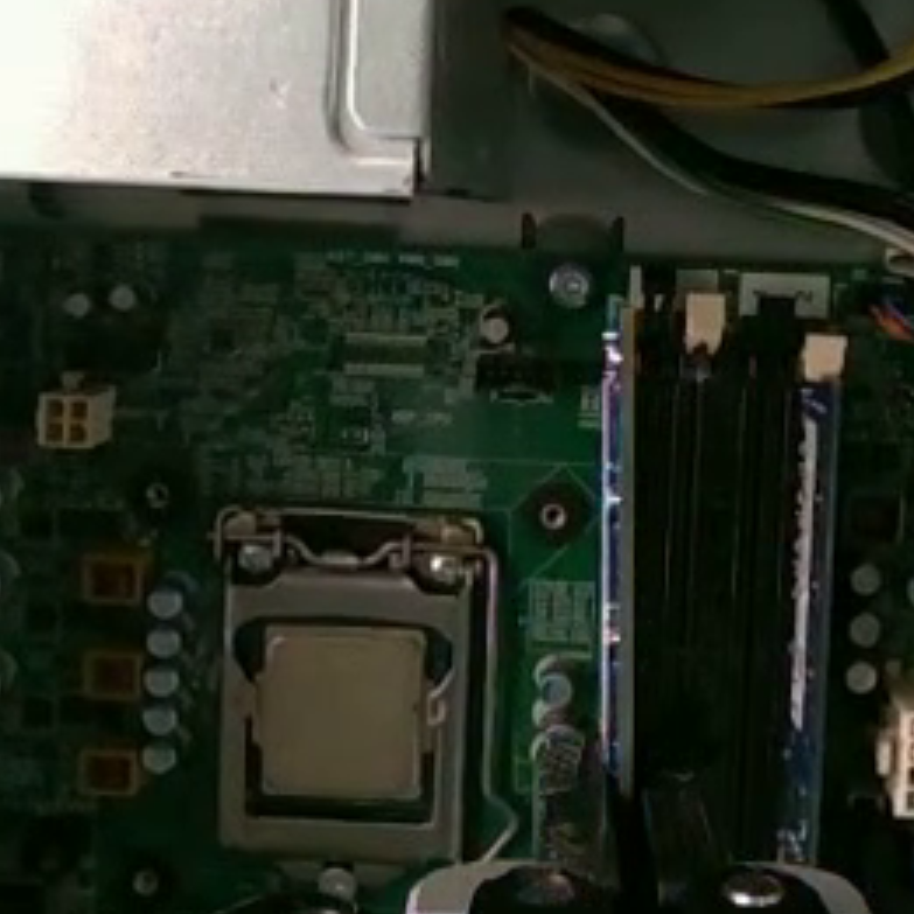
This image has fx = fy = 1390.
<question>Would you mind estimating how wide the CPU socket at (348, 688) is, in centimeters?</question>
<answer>~4.7 cm</answer>
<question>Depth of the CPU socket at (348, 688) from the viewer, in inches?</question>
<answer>~10.1 in</answer>
